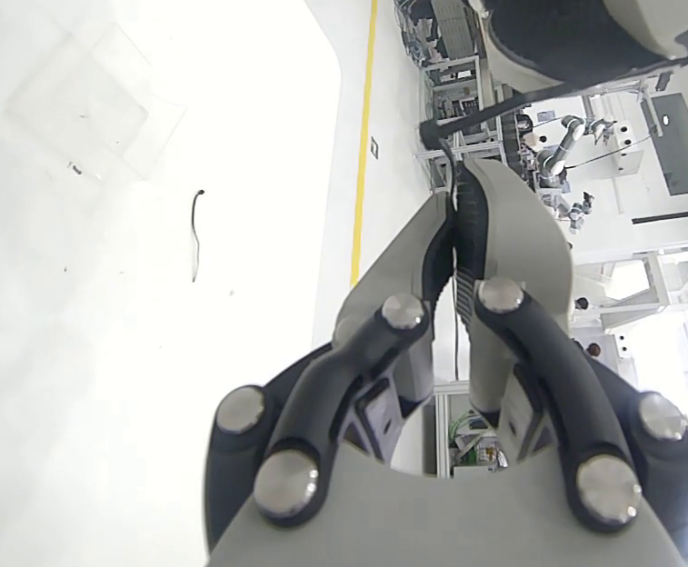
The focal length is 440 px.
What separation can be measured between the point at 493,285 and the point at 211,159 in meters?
0.483

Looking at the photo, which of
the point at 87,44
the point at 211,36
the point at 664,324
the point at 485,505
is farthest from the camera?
the point at 664,324

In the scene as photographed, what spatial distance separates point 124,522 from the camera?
1.355 ft

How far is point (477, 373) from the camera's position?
97 millimetres

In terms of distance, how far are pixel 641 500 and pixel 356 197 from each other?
2611mm

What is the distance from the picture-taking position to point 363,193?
271.9 cm

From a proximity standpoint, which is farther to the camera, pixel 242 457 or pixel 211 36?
pixel 211 36

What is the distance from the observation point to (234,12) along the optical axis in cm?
54.8

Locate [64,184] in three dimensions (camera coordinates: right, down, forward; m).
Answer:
(-0.212, -0.076, 0.366)

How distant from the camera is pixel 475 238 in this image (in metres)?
0.103

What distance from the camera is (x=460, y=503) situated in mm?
66

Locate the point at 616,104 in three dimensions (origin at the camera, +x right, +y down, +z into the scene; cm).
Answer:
(372.2, -236.4, 503.7)

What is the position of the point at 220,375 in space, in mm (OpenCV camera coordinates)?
(-124, 95, 522)

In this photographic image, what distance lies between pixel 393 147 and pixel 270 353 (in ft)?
9.828

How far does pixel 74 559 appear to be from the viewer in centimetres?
37.3

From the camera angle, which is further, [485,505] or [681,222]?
[681,222]

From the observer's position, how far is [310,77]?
0.732m

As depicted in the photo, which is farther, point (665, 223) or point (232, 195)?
point (665, 223)

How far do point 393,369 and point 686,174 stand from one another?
269.40 inches

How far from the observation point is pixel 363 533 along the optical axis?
0.215 ft

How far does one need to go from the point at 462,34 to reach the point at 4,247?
4.598 m

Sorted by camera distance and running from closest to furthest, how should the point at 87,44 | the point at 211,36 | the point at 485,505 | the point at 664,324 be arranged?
the point at 485,505 < the point at 87,44 < the point at 211,36 < the point at 664,324

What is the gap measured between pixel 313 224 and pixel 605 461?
0.669 m
